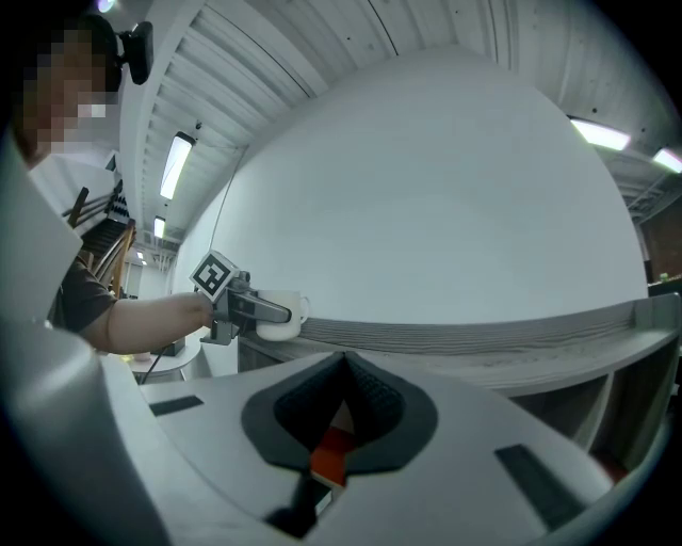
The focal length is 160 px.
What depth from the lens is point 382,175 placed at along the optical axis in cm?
40.4

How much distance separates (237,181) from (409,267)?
1477 mm

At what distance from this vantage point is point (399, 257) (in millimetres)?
345

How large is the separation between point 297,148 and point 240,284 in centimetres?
78.0

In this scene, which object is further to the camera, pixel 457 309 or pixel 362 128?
pixel 362 128

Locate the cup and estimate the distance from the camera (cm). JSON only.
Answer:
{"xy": [283, 332], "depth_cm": 25.4}

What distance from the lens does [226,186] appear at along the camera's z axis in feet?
4.012

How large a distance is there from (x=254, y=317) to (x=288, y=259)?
0.320 m

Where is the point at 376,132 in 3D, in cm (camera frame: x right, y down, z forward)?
(11.2, -48.2, 44.3)

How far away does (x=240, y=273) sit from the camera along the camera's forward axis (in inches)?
11.07

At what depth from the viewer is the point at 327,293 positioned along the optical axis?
1.395 feet

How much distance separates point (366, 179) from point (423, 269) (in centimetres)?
30.6

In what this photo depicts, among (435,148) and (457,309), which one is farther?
(435,148)

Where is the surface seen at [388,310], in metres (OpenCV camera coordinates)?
(0.095, 0.081, 0.335)

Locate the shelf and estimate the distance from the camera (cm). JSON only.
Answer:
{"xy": [478, 336], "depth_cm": 22.5}

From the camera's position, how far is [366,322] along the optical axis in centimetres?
35.2

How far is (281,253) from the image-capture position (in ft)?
1.826

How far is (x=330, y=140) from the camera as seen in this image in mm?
559

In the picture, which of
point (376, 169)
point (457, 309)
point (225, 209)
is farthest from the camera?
point (225, 209)
